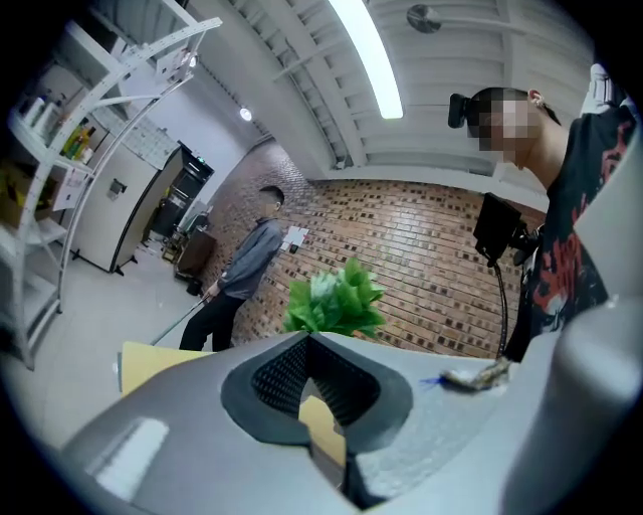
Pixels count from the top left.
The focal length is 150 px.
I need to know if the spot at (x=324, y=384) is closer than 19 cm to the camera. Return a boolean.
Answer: True
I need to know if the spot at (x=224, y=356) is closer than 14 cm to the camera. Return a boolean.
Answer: True
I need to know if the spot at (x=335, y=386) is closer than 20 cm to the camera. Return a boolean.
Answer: True
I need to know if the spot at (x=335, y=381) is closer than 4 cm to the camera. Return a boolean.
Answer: False
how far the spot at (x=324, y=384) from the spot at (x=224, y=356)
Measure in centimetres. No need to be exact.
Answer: 7 cm
